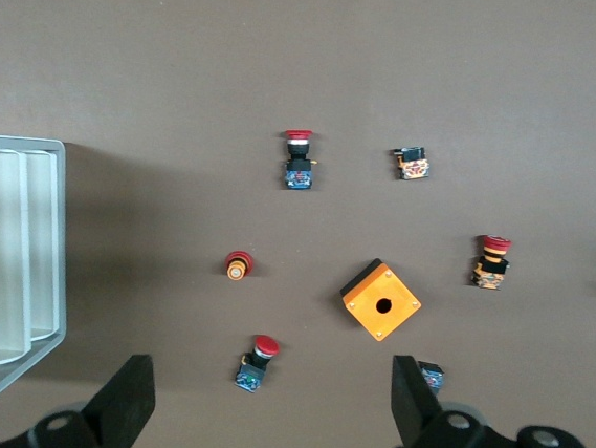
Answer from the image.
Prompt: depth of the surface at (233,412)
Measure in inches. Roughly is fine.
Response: 25 in.

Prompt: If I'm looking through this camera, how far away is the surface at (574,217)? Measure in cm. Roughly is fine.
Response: 59 cm.

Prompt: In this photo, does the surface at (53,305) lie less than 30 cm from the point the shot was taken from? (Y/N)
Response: N.

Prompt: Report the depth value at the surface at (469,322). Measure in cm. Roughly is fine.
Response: 62 cm.

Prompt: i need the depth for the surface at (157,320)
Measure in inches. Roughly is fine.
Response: 23 in.

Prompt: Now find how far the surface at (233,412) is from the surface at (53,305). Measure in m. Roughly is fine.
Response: 0.30 m.

